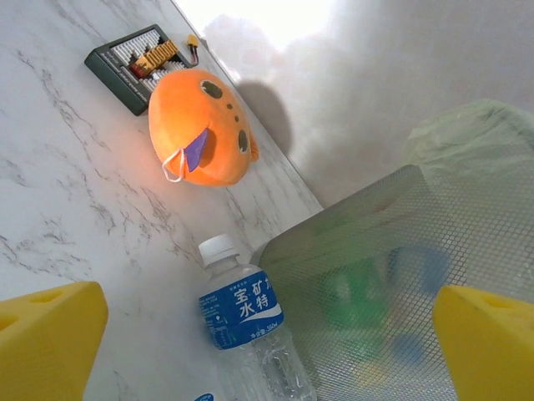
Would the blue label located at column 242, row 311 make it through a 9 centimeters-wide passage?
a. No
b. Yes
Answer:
b
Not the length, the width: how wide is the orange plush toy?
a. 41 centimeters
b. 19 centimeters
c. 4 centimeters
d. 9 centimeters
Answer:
d
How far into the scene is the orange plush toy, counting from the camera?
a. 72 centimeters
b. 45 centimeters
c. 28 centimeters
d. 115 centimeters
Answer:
c
